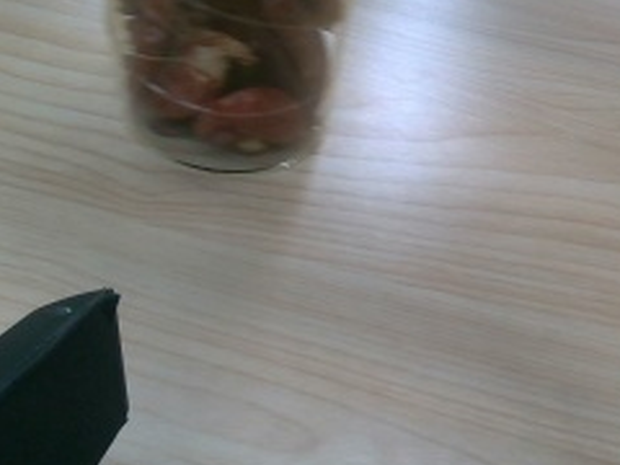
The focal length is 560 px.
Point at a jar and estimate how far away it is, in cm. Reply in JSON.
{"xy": [228, 27], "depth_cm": 13.3}
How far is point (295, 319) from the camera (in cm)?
13.5
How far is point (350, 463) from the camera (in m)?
0.12
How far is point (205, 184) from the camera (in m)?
0.16
